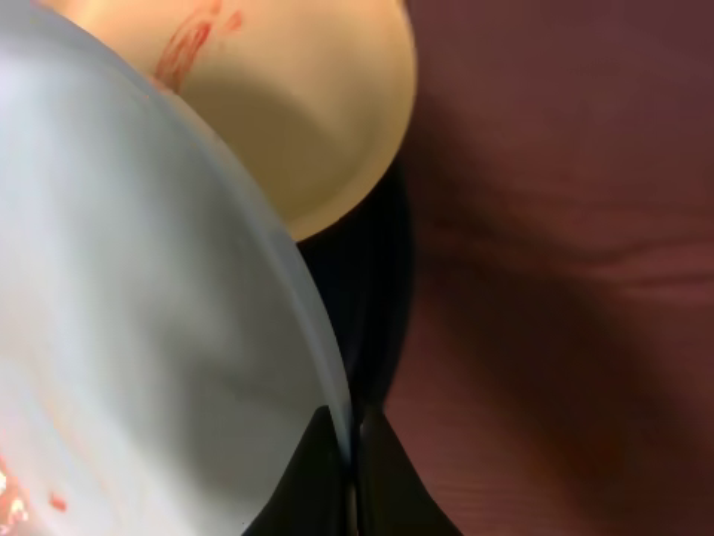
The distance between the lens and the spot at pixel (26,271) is 13.6 cm.
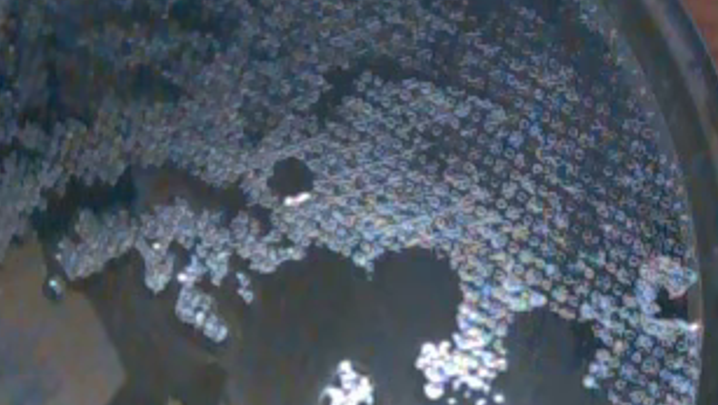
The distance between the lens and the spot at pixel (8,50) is 29.4 cm.
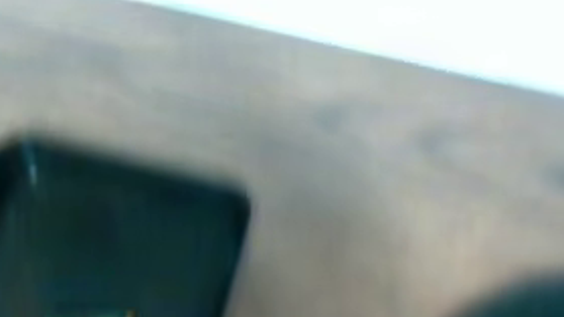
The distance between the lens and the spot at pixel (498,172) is 53.3 cm.
